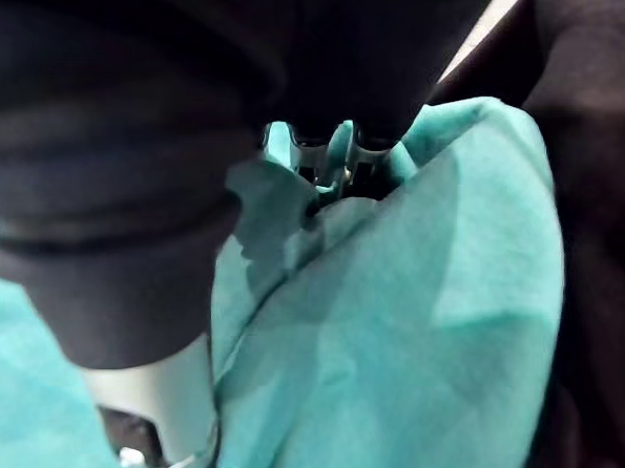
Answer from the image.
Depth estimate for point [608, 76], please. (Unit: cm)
10.2 cm
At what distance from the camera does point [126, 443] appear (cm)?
6.5 cm
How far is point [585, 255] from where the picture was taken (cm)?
9.8 cm
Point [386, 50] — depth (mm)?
68 mm
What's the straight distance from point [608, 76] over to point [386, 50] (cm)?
8.4 cm
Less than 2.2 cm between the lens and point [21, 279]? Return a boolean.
false
